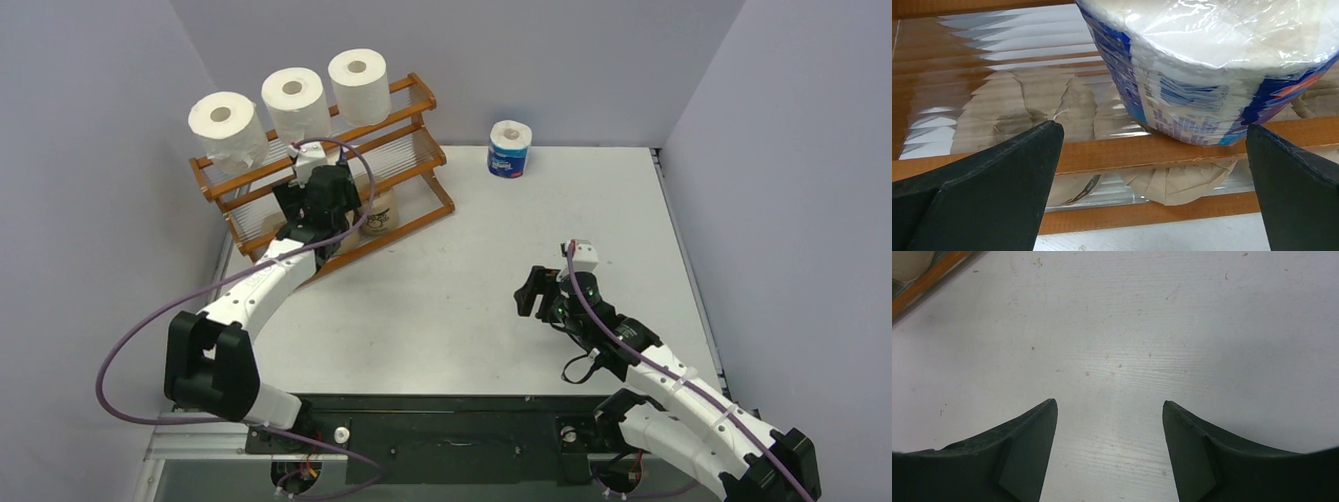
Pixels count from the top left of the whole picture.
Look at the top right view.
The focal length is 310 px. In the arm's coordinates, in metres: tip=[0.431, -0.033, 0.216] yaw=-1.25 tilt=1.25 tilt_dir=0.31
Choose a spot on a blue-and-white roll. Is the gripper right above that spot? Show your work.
Blue-and-white roll: at (1227, 39)
Spot straight below the gripper: (1153, 146)
Gap right in the image ≈ 0.022 m
Gap up in the image ≈ 0.010 m
Image right, in the arm's axes = (cos(yaw), sin(yaw)) = (cos(-1.25), sin(-1.25)) = (0.315, -0.949)
Image up, in the arm's axes = (-sin(yaw), cos(yaw)) = (0.949, 0.315)
Move = gap right × image right + gap up × image up = 0.022 × (0.315, -0.949) + 0.010 × (0.949, 0.315) = (0.016, -0.018) m
Goal = tip + move = (0.431, -0.033) + (0.016, -0.018) = (0.447, -0.051) m
Distance to move = √(0.016² + (-0.018)²) = 0.024 m
Lined up (within 0.02 m)? 0.024 ≥ 0.02, so no
